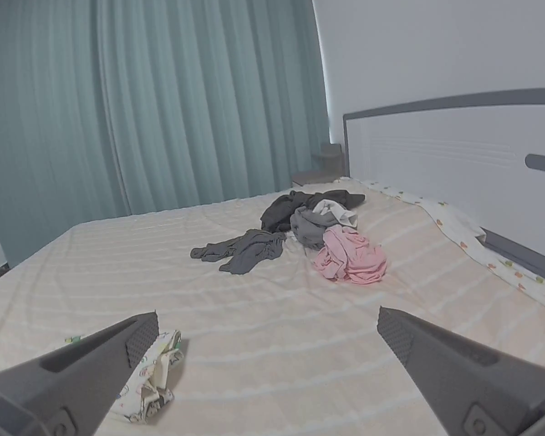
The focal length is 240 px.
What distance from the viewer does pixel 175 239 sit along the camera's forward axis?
99.4cm

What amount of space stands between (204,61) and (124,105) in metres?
0.682

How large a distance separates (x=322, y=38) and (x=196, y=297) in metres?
1.921

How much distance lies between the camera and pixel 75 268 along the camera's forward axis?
76.7cm

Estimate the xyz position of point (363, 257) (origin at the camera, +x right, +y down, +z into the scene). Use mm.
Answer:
(230, 102, 579)

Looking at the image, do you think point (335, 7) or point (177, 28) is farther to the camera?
point (177, 28)

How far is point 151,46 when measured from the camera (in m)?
1.336

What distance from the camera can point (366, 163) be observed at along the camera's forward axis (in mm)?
1314

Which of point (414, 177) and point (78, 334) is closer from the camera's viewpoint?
point (78, 334)

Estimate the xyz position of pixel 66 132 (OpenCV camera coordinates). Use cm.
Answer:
(-162.4, -64.1, 138.3)

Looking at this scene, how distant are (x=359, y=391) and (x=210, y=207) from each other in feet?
4.110

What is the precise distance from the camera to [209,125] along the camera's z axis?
5.247 feet

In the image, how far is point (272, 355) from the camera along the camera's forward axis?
406 mm

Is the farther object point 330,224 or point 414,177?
point 414,177

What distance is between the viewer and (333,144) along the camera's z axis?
1.693 metres

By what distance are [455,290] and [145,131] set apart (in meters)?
1.922

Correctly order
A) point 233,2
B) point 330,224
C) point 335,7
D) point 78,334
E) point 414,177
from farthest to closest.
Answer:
point 233,2, point 335,7, point 414,177, point 330,224, point 78,334

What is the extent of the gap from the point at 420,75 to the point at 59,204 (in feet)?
8.523

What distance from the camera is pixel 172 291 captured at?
623mm

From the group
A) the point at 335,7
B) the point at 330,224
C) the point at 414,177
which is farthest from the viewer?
the point at 335,7

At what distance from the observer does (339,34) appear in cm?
124.6

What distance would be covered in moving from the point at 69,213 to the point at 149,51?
1489 mm

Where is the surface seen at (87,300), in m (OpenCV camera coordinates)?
(-0.554, 0.262, 0.577)
